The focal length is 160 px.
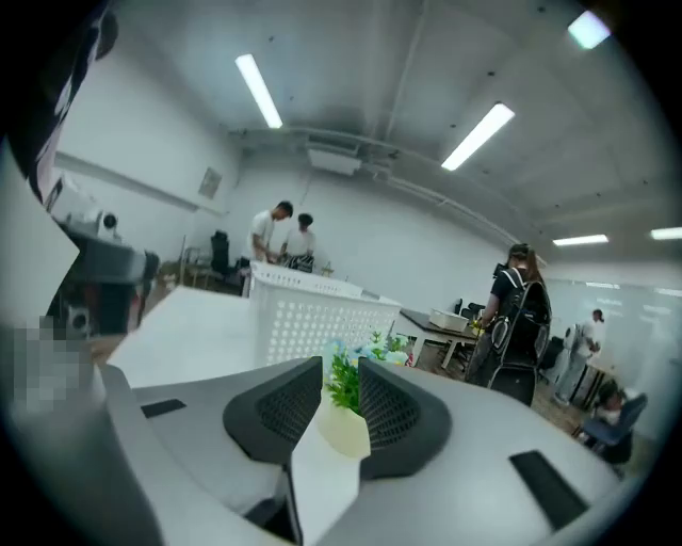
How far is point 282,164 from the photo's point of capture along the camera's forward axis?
2.945 meters

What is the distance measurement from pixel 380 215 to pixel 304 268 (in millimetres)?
1922

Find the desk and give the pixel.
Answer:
[203,319]

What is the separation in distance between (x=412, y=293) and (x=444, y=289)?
739mm

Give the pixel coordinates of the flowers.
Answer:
(344, 383)

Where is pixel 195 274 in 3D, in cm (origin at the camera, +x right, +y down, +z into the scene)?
(-251.1, -2.8, 222.3)

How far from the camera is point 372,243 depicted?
119.71 inches

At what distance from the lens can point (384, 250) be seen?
3.043m

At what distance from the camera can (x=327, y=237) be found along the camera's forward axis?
305.8cm

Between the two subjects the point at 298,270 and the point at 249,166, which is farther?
the point at 249,166

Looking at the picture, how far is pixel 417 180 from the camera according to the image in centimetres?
265.0

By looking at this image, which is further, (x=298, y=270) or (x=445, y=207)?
(x=445, y=207)

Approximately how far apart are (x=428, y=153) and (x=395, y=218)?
144.8 cm

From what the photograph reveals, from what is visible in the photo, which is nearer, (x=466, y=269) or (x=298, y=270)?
(x=298, y=270)

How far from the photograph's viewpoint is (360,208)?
117.81 inches

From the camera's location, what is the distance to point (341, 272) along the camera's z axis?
3103mm

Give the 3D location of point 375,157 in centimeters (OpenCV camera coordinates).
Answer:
(59.9, -205.3, 237.7)

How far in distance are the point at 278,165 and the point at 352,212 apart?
1940mm

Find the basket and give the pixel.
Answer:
(314,319)

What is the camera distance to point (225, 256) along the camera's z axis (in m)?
2.864
